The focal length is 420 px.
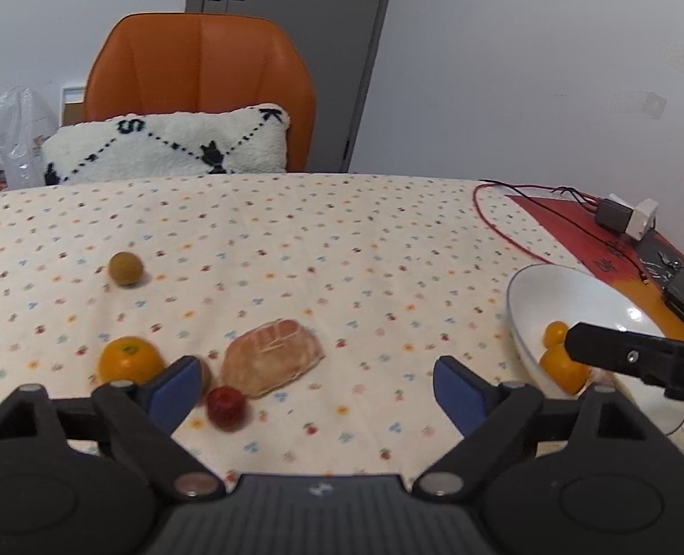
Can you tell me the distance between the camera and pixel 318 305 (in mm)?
322

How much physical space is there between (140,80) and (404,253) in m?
0.633

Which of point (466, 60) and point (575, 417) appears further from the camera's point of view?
point (466, 60)

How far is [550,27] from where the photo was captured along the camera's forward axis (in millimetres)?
928

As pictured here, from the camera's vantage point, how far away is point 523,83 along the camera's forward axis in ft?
3.523

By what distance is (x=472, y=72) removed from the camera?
125.6 cm

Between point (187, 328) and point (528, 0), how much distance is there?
1.304 metres

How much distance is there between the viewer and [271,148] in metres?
0.780

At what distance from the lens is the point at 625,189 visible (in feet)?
2.749

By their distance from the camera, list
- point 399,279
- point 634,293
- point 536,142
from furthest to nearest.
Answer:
point 536,142
point 634,293
point 399,279

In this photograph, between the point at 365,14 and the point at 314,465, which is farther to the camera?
the point at 365,14

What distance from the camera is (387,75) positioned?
171.2 centimetres

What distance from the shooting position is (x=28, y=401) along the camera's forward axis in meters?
0.075

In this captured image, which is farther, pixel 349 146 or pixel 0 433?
pixel 349 146

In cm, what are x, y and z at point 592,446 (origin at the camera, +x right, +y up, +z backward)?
(4.8, -3.2, -6.4)

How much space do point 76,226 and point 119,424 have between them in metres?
0.332

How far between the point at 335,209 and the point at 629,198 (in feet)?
2.660

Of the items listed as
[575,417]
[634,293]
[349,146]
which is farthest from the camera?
[349,146]

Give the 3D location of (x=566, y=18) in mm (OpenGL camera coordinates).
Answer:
(636, 705, -871)

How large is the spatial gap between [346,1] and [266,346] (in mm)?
1818

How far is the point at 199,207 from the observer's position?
1.309 ft

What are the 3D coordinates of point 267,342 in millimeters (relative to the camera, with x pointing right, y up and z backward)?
(-46, -40, -254)

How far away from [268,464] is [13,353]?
0.182 meters
